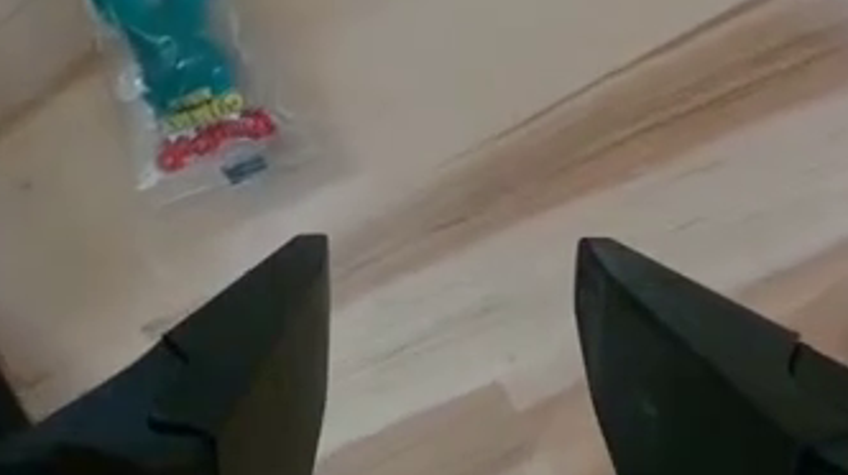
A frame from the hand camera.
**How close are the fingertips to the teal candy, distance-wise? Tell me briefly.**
Distance from the fingertips to the teal candy: 8.7cm.

